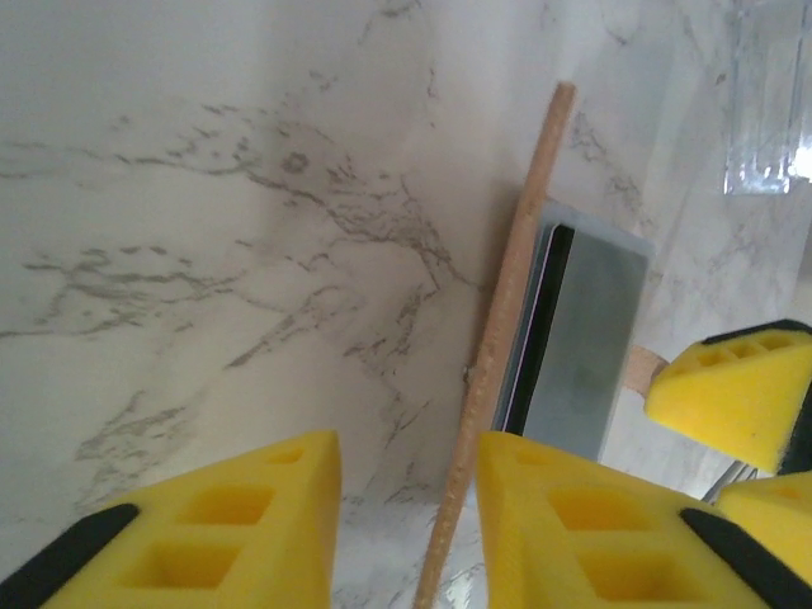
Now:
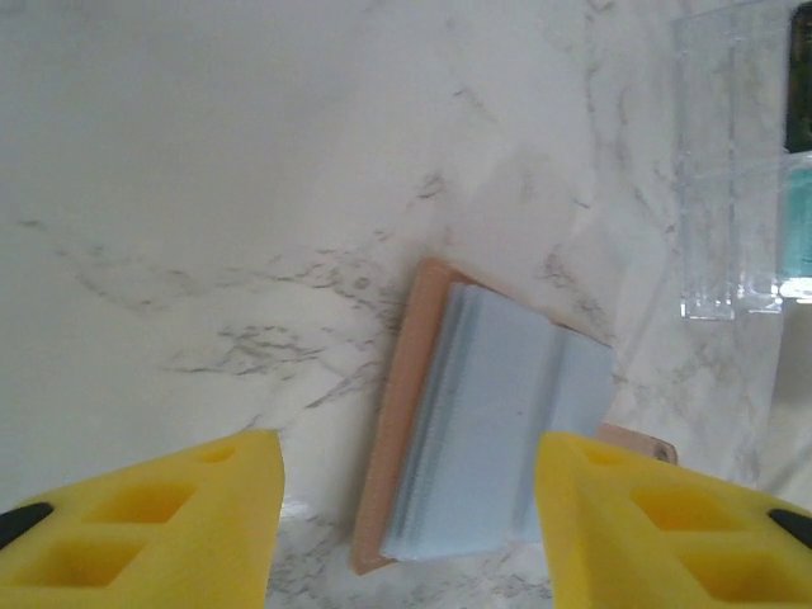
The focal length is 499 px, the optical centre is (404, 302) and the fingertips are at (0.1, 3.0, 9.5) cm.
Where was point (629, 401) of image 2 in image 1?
[664, 299]
